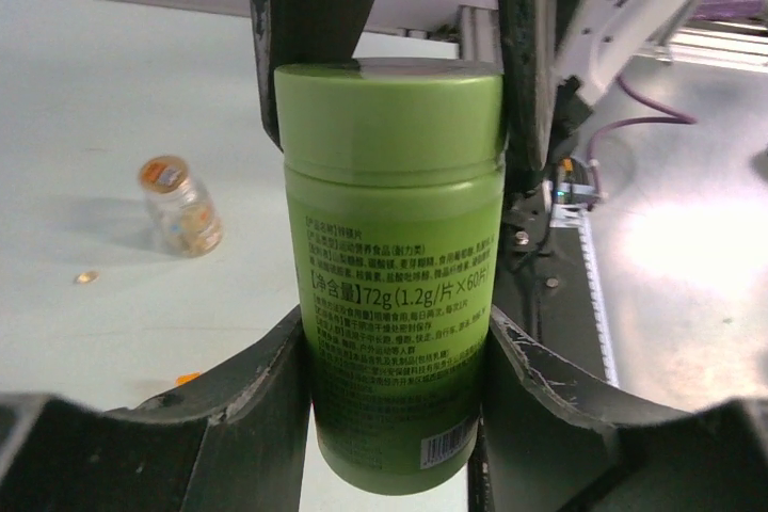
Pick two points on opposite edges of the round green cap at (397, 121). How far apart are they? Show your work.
True size ≈ 4.7 cm
Edge pixels: (278, 121), (501, 121)
Apparent size = 501 − 278 = 223 px
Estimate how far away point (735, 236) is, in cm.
52.2
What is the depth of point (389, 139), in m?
0.087
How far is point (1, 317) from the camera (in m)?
0.384
